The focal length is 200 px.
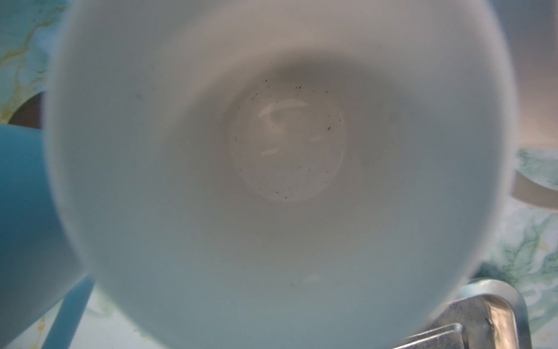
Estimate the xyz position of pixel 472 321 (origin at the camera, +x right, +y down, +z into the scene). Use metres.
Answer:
(0.148, 0.124, 0.161)

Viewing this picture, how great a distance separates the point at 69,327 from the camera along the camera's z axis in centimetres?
9.4

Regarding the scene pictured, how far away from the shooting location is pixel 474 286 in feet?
0.484

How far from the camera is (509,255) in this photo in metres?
0.155

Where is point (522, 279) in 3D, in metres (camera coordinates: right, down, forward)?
(0.187, 0.090, 0.159)

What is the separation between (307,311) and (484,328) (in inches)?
8.17

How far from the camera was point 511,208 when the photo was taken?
150 millimetres

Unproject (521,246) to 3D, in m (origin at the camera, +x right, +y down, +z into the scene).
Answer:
(0.181, 0.063, 0.154)

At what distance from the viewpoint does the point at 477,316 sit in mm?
161

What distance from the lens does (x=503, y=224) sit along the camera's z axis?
151mm

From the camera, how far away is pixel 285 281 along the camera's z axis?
67mm

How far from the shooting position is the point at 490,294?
0.150 meters

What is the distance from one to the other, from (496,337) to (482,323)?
0.054 ft

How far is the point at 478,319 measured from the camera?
16.1 cm
